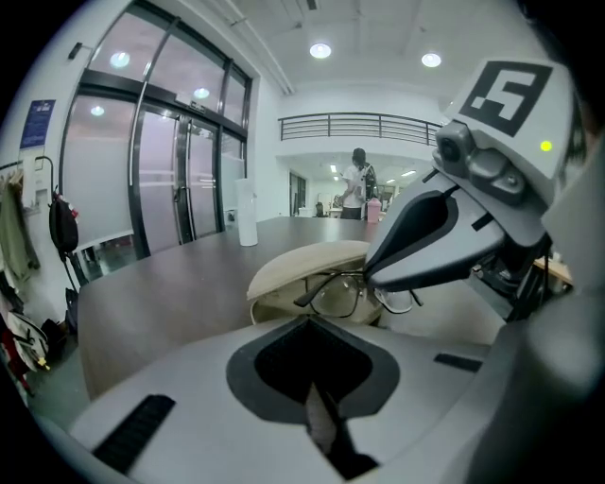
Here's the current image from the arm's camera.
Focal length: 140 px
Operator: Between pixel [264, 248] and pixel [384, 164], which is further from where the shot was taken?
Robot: pixel [384, 164]
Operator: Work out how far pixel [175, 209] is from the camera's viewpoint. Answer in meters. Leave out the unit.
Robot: 1.7
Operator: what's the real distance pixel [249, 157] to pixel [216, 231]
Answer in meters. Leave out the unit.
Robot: 1.8
